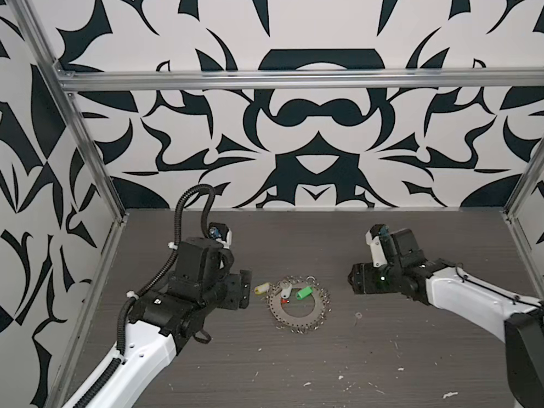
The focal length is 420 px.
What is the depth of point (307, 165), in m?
1.155
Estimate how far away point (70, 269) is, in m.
1.022
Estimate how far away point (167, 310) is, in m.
0.546
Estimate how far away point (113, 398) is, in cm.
45.7
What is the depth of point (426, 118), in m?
1.053
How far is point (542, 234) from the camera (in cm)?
114.3
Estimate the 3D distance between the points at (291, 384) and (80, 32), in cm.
87.3
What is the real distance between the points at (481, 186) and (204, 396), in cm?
95.3
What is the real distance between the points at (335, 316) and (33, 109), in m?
0.803
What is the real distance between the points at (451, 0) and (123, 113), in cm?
78.1
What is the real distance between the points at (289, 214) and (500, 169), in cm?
61.0
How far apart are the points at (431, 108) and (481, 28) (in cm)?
19.9
